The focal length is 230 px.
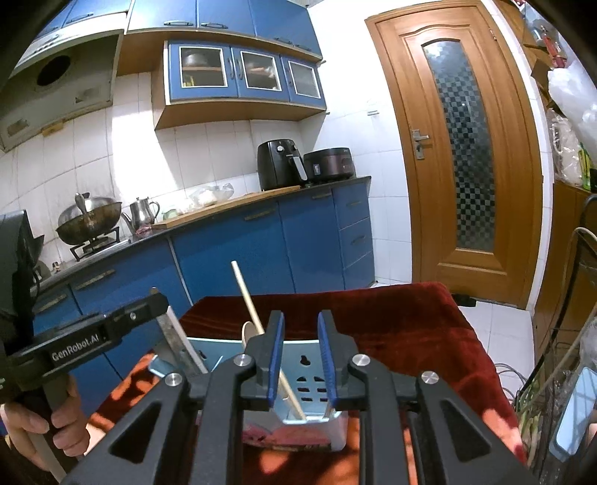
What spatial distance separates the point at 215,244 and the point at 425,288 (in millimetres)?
663

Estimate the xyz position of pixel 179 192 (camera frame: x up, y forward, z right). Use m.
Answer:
(0.361, 1.080, -0.645)

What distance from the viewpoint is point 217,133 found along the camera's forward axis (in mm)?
1169

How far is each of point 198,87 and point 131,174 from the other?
0.537 metres

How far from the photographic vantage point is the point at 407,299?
0.383 metres

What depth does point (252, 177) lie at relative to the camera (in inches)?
54.77

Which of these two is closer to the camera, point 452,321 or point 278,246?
point 452,321

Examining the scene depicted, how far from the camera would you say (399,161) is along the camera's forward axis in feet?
3.980

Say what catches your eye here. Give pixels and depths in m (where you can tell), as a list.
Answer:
- dark red cloth (410, 317): 0.334 m
- light blue slotted utensil holder (212, 347): 0.218 m
- wooden spoon (246, 295): 0.212 m
- wok (89, 220)

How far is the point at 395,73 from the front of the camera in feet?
3.100

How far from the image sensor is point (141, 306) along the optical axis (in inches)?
5.44

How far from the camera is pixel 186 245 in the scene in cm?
69.0

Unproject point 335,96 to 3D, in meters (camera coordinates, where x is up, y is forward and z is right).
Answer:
(1.134, 1.284, 0.256)

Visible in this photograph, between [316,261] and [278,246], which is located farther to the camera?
[316,261]

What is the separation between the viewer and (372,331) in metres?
0.333

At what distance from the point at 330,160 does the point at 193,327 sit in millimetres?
1192

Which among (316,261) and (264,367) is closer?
(264,367)

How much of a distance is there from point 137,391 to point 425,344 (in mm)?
461
